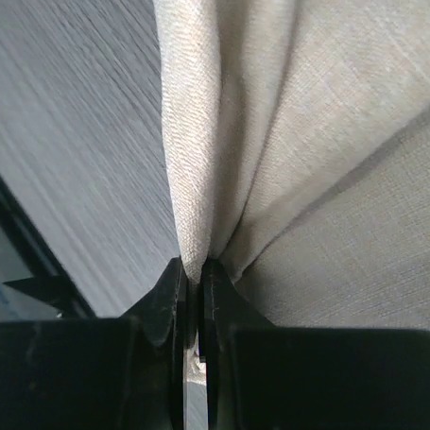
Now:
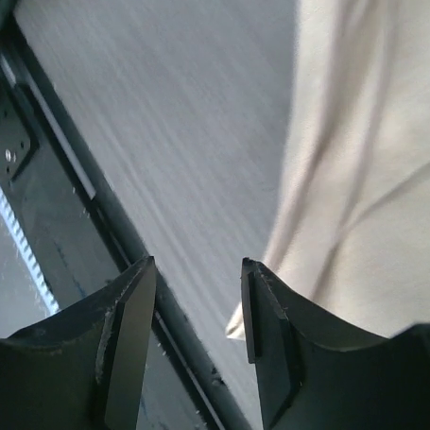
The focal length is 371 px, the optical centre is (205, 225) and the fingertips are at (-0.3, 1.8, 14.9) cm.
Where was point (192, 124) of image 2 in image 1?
[57, 68]
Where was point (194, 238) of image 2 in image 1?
[90, 230]
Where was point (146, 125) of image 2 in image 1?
[5, 72]
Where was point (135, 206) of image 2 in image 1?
[22, 187]
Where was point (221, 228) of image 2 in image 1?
[118, 219]
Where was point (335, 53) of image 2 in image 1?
out of view
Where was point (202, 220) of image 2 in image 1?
[95, 207]
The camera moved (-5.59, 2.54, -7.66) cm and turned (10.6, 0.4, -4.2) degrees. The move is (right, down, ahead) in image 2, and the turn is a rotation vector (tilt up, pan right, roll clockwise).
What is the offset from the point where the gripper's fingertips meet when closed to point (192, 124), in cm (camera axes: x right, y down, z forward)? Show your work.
In image 1: (57, 68)
Lens distortion: small
Corrected for the turn = (57, 68) rotated by (-10.6, -0.4, 4.2) degrees = (72, 134)
Disparity in x = 72 - 192 = -120 px
Pixels from centre = 72 - 205 = -133 px
Depth = (focal length × move right - pixels from centre × move ahead) / disparity = (371 × (-5.59) - (-133) × (-7.66)) / (-120) = (-2073.89 - 1018.78) / (-120) = -3092.67 / (-120) = 25.8 cm
Right of the camera = (x - centre x) × depth / focal length = (192 - 205) × 25.8 / 371 = -0.9 cm
Down from the camera = (y - centre y) × depth / focal length = (124 - 225) × 25.8 / 371 = -7.0 cm
Offset = (right, down, depth) - fingertips = (-0.9, -7.0, 25.8) - (-0.3, 1.8, 14.9) = (-0.6, -8.8, 10.9) cm
Between the fingers? no
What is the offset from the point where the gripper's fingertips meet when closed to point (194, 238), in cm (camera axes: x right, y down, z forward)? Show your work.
In image 1: (90, 230)
Lens distortion: small
Corrected for the turn = (90, 230) rotated by (-10.6, -0.4, 4.2) degrees = (82, 291)
Disparity in x = 82 - 194 = -112 px
Pixels from centre = 82 - 205 = -123 px
Depth = (focal length × move right - pixels from centre × move ahead) / disparity = (371 × (-5.59) - (-123) × (-7.66)) / (-112) = (-2073.89 - 942.18) / (-112) = -3016.07 / (-112) = 26.9 cm
Right of the camera = (x - centre x) × depth / focal length = (194 - 205) × 26.9 / 371 = -0.8 cm
Down from the camera = (y - centre y) × depth / focal length = (238 - 225) × 26.9 / 371 = 0.9 cm
Offset = (right, down, depth) - fingertips = (-0.8, 0.9, 26.9) - (-0.3, 1.8, 14.9) = (-0.5, -0.9, 12.0) cm
Between the fingers? no
